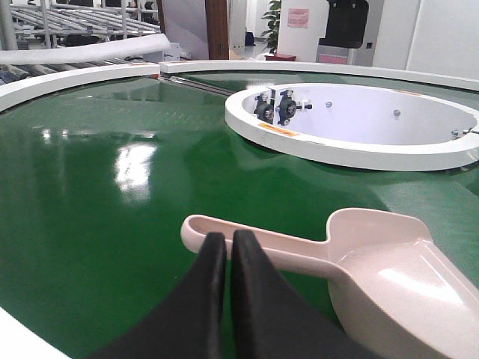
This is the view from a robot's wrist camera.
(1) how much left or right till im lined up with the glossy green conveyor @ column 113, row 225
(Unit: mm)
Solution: Left by 129 mm.
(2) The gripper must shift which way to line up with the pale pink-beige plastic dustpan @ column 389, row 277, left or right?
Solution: Right.
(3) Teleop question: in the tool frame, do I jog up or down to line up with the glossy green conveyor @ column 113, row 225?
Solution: Down.
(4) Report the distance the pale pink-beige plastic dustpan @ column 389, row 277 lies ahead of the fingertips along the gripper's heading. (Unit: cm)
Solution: Approx. 19.4 cm.
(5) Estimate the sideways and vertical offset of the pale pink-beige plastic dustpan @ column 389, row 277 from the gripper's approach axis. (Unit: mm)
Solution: Right by 162 mm, down by 168 mm.
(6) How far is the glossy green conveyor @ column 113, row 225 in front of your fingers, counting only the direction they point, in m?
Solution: Approx. 0.278 m.
